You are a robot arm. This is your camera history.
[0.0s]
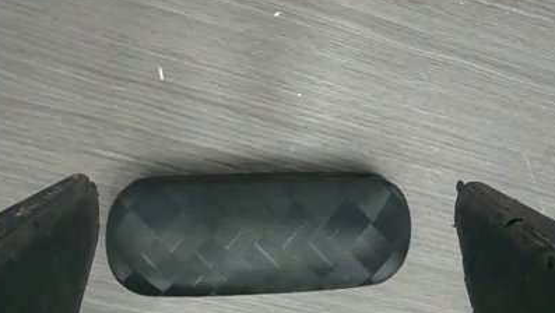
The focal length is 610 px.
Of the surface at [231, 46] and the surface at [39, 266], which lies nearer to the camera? The surface at [39, 266].
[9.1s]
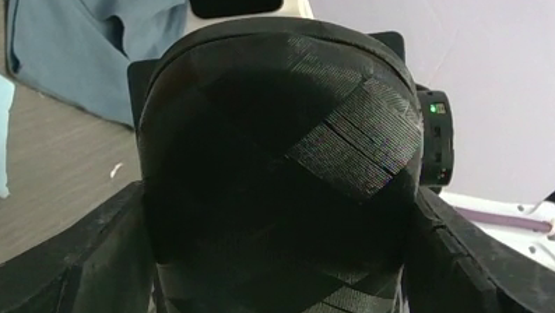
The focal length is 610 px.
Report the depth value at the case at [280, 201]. It's roughly 4.9 inches from the lens.
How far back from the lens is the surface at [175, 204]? The depth is 5.2 inches.
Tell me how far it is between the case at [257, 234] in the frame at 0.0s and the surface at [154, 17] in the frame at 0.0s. That's roughly 4.9 inches.
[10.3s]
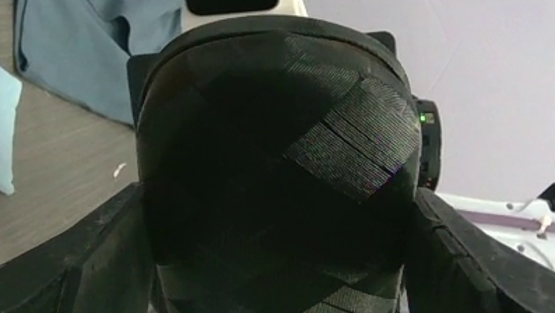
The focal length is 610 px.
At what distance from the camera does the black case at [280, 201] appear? 4.9 inches, roughly.
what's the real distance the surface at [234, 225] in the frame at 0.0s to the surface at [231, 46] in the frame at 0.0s Approximately 3.8 inches.
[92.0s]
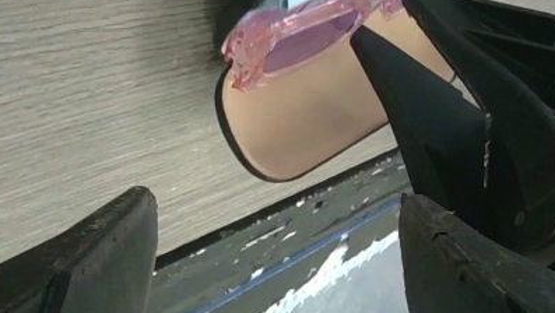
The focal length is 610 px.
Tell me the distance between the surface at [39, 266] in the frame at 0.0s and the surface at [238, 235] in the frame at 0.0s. I'd say 7.6 inches.
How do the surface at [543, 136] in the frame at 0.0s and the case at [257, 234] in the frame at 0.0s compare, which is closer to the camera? The case at [257, 234] in the frame at 0.0s is the nearer one.
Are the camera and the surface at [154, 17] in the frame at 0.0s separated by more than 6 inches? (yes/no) Yes.
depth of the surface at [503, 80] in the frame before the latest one I'd estimate 32.0 inches.
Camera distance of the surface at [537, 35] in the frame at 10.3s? About 31.2 inches.
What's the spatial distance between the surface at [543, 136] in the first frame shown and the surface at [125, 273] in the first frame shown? Just about 9.9 inches.
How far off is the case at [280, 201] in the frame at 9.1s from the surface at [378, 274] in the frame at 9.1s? My estimate is 1.2 inches.
